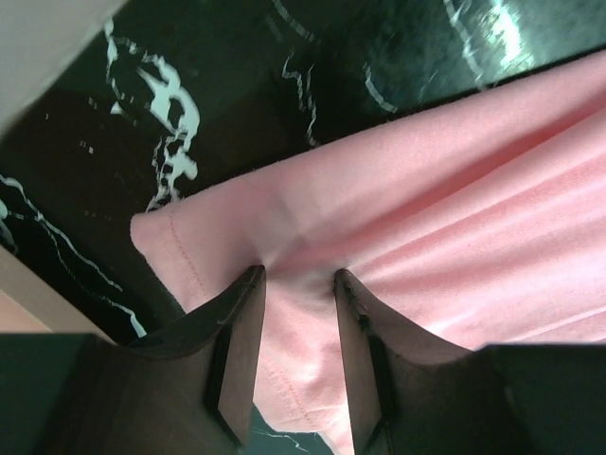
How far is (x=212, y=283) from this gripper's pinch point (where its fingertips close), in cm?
3.9

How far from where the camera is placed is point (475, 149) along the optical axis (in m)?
0.116

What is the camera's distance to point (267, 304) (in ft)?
0.519

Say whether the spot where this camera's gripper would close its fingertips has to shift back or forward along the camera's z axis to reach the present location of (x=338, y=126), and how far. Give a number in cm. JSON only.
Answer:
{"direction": "back", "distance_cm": 2.7}

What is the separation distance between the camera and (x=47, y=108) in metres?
0.138

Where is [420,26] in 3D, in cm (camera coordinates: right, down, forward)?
(3.3, -5.9, 10.5)

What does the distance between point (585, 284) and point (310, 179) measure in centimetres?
10.7

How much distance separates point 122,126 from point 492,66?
0.415ft

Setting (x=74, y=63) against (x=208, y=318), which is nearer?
(x=208, y=318)

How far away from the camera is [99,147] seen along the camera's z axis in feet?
0.466

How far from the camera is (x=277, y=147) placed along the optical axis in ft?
0.427

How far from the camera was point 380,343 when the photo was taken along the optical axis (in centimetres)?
7.5

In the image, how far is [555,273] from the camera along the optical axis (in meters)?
0.132

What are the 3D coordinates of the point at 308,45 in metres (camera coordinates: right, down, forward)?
(0.001, -0.057, 0.112)

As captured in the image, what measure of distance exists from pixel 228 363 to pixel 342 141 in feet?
0.256

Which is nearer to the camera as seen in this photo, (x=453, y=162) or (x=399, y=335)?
(x=399, y=335)

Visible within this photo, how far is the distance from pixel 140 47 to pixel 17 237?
0.381ft

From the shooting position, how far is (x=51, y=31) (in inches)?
4.80

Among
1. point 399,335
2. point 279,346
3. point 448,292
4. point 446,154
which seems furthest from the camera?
point 279,346

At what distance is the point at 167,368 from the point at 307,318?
117mm

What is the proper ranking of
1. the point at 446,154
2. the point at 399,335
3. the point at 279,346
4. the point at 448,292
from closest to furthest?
the point at 399,335 < the point at 446,154 < the point at 448,292 < the point at 279,346

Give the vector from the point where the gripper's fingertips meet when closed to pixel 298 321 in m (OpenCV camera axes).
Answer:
(-0.001, 0.020, 0.012)

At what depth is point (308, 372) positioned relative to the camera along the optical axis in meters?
0.175

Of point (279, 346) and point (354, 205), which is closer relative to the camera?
point (354, 205)

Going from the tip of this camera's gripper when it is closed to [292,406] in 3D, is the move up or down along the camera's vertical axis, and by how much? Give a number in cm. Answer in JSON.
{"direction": "down", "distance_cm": 7.0}

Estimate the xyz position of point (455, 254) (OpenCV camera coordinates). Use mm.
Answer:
(55, 9, 135)

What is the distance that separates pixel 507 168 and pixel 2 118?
0.186 meters
